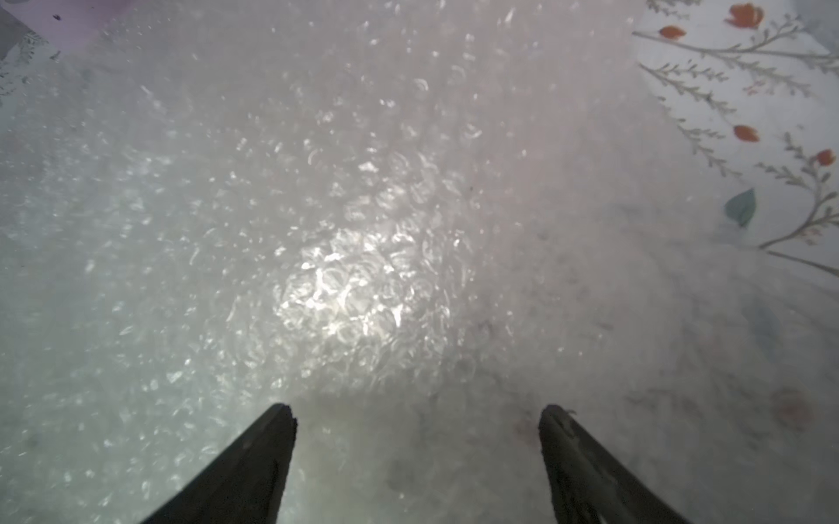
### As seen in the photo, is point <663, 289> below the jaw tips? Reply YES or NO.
NO

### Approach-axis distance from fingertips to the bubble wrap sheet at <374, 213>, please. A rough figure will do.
about 3 in

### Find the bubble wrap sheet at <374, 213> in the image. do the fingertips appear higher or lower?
lower

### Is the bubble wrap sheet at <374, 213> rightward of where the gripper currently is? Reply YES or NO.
NO

